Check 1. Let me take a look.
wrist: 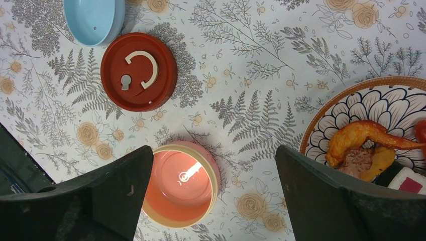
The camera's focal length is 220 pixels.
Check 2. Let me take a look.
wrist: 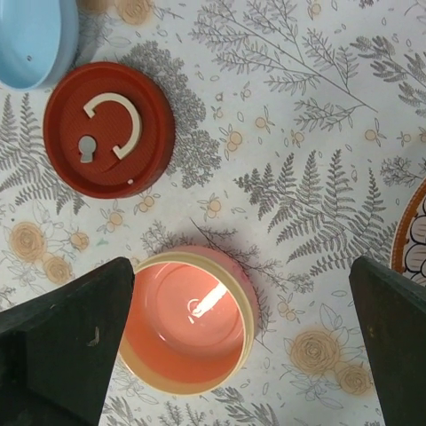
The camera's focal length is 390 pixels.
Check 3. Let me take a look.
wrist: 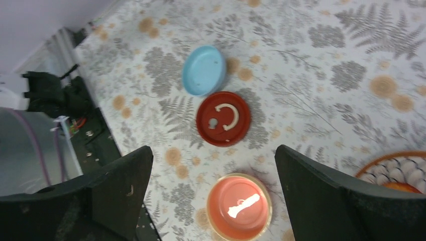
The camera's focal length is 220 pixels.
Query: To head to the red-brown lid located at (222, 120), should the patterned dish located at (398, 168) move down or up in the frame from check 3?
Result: up
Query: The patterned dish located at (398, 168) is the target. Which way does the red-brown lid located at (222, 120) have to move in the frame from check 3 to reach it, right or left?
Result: right
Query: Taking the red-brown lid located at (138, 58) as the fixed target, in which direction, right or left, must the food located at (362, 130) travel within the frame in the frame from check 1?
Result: left
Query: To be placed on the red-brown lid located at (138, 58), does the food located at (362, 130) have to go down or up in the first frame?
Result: up
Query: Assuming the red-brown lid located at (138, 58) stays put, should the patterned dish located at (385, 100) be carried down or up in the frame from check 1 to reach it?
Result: up
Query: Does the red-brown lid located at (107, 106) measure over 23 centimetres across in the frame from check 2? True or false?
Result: false
